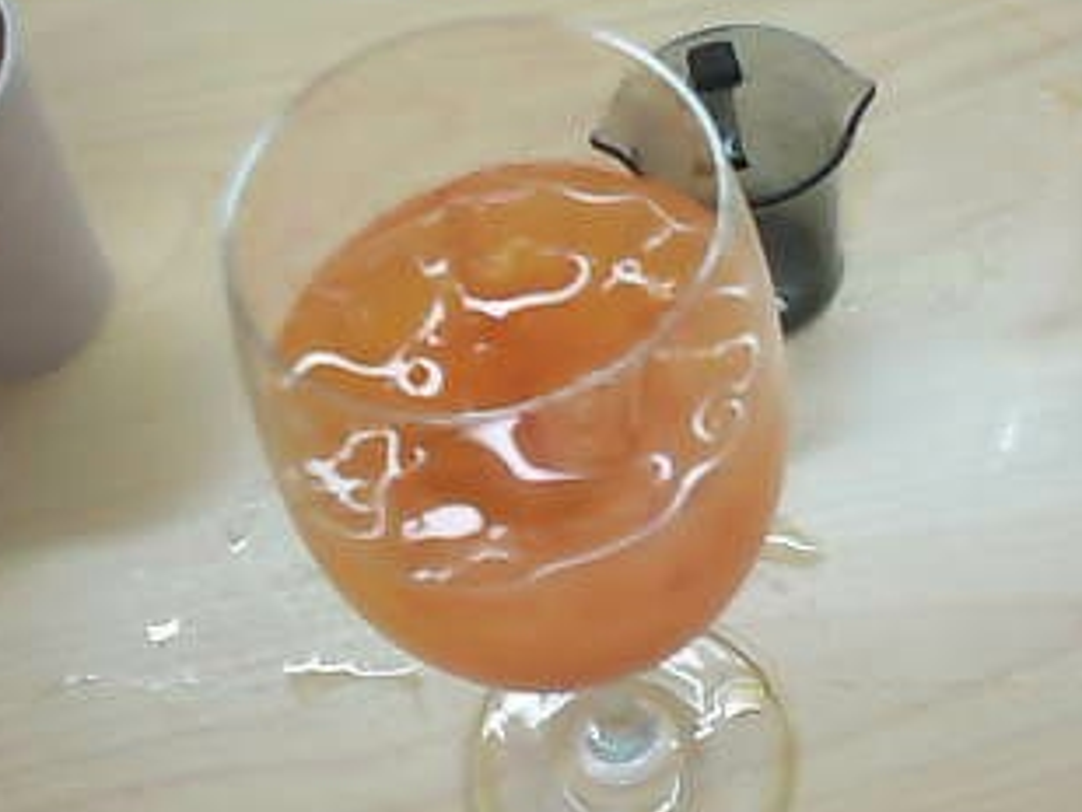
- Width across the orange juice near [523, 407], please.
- About 7.1 centimeters across.
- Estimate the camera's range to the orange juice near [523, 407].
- It's about 19.6 centimeters away.
